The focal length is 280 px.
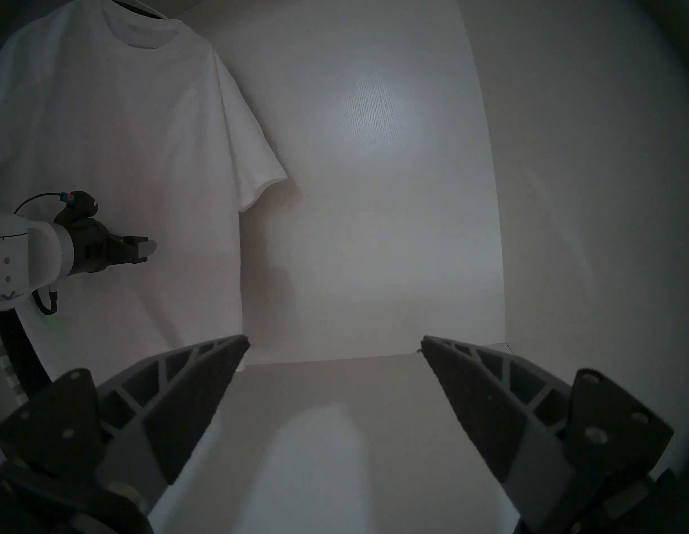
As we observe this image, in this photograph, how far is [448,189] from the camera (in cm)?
53.6

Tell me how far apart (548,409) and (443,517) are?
36.3cm

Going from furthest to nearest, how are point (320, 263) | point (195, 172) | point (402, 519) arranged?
point (320, 263), point (195, 172), point (402, 519)

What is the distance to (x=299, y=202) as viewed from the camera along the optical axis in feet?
1.93

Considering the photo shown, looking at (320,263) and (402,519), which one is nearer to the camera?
(402,519)

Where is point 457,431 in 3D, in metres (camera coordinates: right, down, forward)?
(0.184, 0.267, 0.418)

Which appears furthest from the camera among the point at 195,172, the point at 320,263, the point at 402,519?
the point at 320,263

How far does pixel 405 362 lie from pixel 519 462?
1.983 feet

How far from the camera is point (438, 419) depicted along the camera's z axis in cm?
45.0

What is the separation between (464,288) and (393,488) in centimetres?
40.5

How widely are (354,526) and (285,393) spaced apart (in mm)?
334

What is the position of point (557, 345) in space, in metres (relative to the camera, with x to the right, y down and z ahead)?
(0.329, 0.122, 0.385)

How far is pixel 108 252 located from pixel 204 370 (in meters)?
0.39

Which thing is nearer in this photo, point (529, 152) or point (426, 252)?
point (529, 152)

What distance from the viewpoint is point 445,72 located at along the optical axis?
18.64 inches

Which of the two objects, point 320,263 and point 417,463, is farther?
point 320,263

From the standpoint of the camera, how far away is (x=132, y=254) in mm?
348

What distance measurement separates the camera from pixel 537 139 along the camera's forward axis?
0.34m

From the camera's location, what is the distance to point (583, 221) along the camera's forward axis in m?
0.28

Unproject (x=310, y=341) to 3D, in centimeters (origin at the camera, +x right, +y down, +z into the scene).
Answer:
(-8.4, 18.9, 68.6)

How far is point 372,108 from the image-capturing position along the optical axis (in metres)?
0.51

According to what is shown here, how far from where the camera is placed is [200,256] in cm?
47.4

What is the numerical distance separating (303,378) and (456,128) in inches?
24.94
